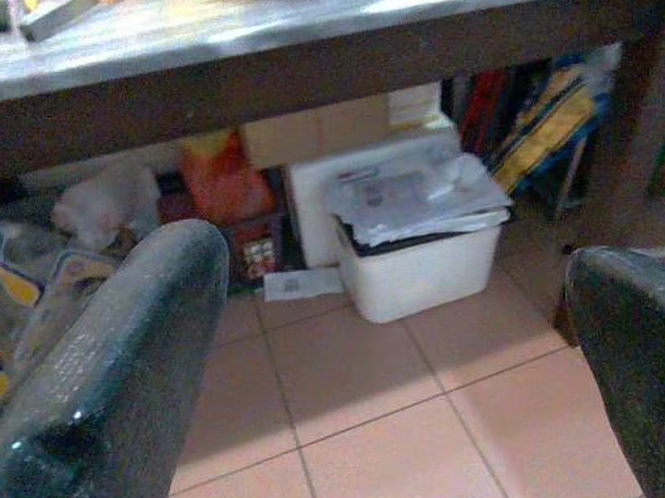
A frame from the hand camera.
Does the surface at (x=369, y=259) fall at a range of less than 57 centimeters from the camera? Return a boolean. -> false
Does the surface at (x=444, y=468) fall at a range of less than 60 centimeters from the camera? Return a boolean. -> false
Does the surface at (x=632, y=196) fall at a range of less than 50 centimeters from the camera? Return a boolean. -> false
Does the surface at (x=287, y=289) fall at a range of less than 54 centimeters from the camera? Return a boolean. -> false
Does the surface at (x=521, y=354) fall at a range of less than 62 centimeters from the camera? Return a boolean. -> false
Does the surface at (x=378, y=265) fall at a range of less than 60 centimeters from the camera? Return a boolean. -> false
